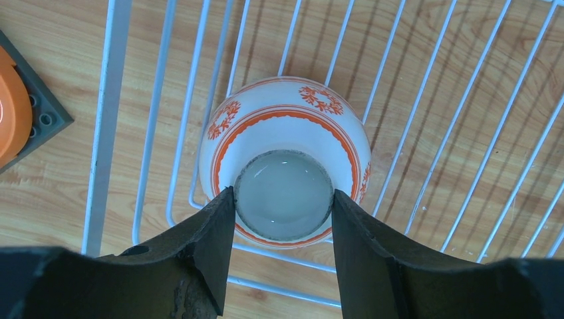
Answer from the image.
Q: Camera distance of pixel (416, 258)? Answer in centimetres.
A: 6.7 centimetres
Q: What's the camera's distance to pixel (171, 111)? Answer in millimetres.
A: 217 millimetres
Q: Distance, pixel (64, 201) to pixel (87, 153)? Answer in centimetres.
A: 4.9 centimetres
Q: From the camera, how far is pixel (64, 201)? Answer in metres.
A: 0.237 metres
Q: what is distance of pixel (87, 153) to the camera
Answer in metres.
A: 0.227 metres
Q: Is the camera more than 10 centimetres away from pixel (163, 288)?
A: No
